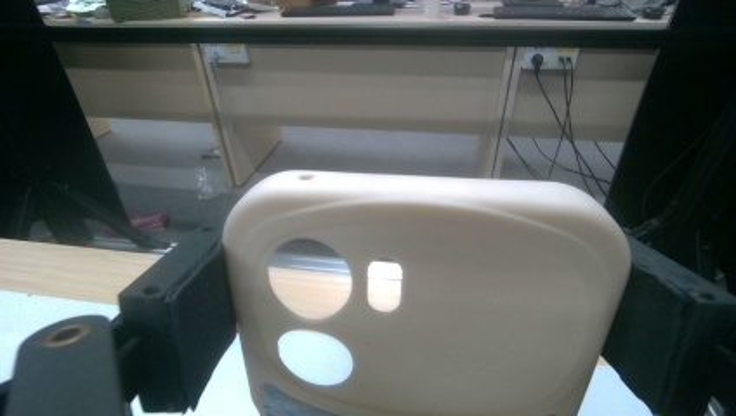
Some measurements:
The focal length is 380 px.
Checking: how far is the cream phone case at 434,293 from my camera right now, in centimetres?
About 7.5 centimetres
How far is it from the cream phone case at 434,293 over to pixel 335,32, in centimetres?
About 96.3 centimetres
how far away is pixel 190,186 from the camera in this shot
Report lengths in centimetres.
About 184.9 centimetres
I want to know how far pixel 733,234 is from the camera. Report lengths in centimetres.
About 97.0 centimetres
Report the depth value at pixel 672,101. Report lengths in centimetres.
About 98.3 centimetres
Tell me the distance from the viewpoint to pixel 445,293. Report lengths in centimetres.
About 7.5 centimetres
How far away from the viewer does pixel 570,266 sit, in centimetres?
About 7.0 centimetres
